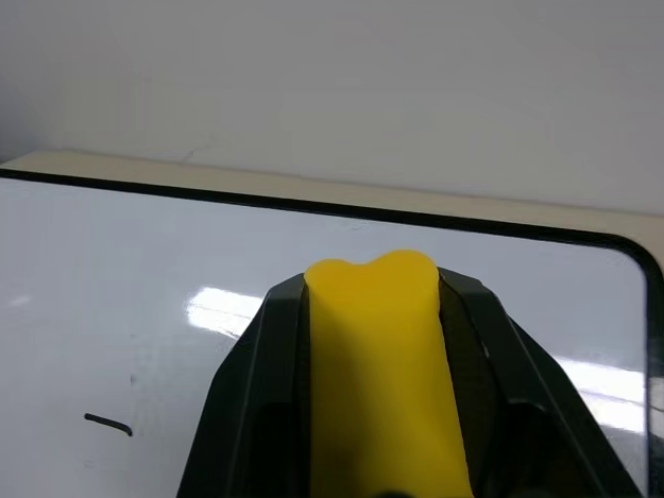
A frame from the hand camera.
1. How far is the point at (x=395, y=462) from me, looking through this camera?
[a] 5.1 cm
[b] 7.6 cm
[b] 7.6 cm
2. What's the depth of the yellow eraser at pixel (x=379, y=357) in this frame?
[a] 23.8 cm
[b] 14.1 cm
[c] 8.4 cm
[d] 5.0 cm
[c] 8.4 cm
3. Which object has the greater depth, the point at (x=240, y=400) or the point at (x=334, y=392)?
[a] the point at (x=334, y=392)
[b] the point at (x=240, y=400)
[a] the point at (x=334, y=392)
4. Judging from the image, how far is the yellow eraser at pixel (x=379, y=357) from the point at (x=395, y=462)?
1.9 cm.
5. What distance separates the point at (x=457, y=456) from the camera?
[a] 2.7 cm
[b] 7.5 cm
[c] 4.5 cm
[b] 7.5 cm
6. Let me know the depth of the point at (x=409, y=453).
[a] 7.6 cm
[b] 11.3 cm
[a] 7.6 cm
